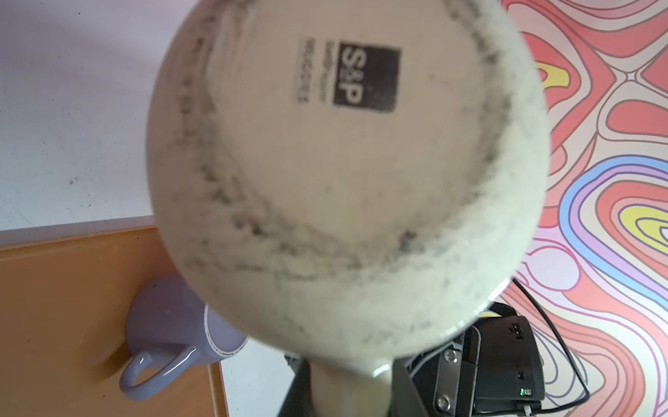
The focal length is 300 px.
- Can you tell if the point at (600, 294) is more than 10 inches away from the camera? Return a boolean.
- True
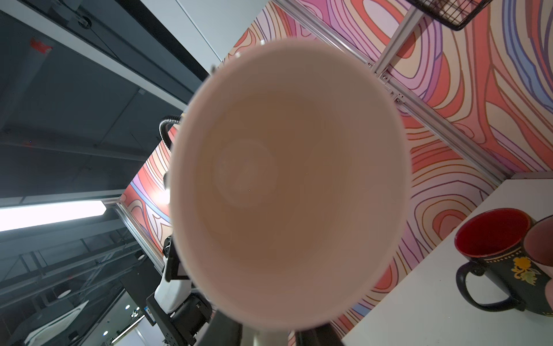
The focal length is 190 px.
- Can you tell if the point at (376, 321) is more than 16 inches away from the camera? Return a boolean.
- True
